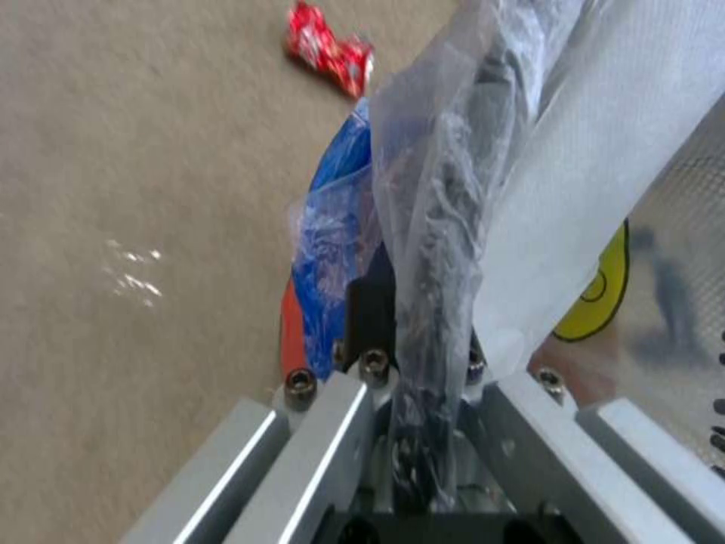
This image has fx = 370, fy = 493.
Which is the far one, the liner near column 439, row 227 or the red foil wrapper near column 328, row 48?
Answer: red foil wrapper
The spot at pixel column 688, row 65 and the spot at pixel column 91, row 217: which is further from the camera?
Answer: spot at pixel column 91, row 217
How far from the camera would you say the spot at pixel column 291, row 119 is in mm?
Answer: 495
